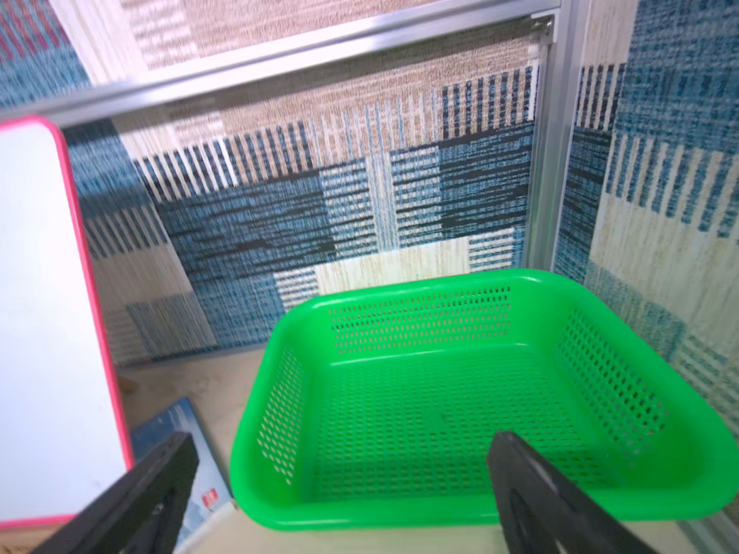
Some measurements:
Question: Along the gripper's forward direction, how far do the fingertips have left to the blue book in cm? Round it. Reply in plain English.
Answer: 14cm along the approach axis.

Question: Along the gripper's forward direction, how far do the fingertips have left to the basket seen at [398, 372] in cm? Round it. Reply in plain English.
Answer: 26cm along the approach axis.

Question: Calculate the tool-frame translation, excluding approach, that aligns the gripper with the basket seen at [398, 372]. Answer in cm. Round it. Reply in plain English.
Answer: You'd move 7cm right and 21cm down.

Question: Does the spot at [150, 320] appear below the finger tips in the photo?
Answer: No.

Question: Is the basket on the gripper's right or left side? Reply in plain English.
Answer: Right, no doubt.

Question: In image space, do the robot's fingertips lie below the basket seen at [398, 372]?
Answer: Yes.

